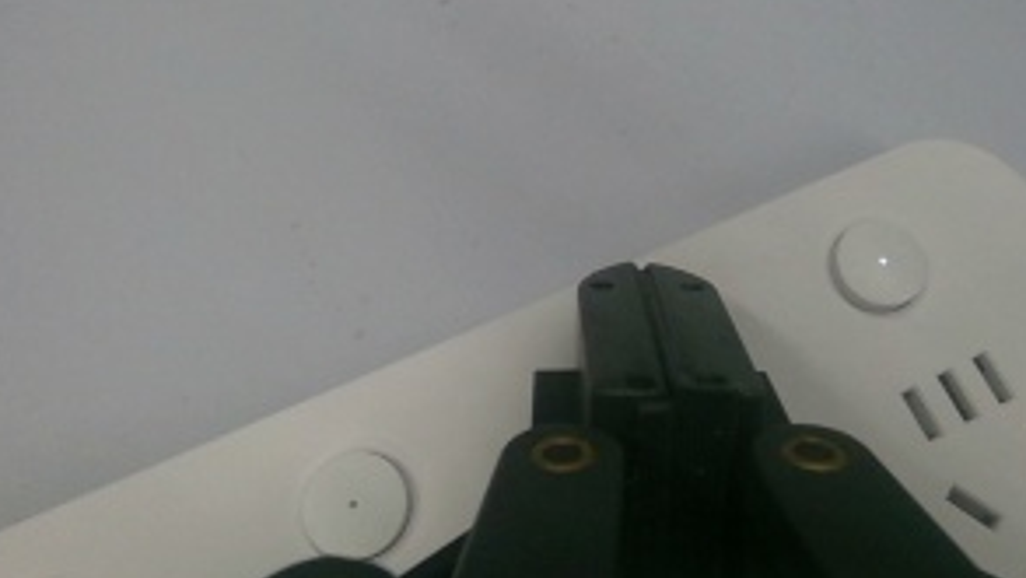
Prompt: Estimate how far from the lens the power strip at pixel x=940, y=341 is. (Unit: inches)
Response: 4.4 inches.

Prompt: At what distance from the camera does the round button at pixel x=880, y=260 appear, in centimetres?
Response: 11.5 centimetres.

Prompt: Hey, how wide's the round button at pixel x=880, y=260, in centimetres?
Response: 1.5 centimetres.

